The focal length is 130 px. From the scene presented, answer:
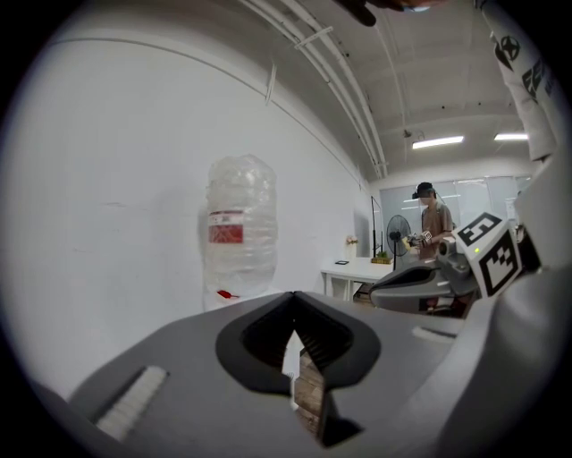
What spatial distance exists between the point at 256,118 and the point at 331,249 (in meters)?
1.30

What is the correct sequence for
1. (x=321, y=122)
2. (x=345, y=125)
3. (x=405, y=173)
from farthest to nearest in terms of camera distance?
(x=405, y=173) > (x=345, y=125) > (x=321, y=122)

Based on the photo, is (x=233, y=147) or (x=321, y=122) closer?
(x=233, y=147)

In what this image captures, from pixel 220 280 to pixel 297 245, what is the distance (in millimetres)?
632

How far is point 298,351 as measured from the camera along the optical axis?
17.33 inches

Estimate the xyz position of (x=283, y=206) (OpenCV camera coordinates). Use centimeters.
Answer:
(-2.5, -14.3, 86.7)

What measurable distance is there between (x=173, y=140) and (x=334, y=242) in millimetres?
1512

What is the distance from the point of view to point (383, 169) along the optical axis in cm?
279.4

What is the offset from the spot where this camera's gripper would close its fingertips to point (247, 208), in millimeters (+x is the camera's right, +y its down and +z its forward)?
(-129, -111, 280)

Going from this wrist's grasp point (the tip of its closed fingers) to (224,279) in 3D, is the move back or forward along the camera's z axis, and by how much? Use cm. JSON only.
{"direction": "forward", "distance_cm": 26.8}

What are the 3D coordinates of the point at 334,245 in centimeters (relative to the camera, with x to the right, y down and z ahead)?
(51.7, 19.2, 142.8)

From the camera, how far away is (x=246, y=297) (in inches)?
16.39

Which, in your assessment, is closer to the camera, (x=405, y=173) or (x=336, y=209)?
(x=336, y=209)

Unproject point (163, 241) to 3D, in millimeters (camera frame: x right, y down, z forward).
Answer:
(-454, 48, 388)

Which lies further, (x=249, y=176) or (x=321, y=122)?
(x=321, y=122)

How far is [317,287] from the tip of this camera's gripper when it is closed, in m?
1.15

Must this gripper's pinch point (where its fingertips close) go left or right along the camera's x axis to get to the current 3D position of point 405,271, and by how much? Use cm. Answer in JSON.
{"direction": "right", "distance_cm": 17.1}

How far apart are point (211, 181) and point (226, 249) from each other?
0.733 feet

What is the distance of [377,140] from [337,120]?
0.81 metres

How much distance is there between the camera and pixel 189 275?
1.469 ft

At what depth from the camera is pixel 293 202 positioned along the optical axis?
0.94 metres

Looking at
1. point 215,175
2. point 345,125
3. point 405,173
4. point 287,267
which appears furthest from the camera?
point 405,173

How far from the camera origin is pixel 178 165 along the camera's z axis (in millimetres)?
426

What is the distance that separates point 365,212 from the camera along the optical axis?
2841mm

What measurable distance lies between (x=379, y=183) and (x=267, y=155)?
389.4cm

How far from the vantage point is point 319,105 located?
151.8cm

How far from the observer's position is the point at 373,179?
137.06 inches
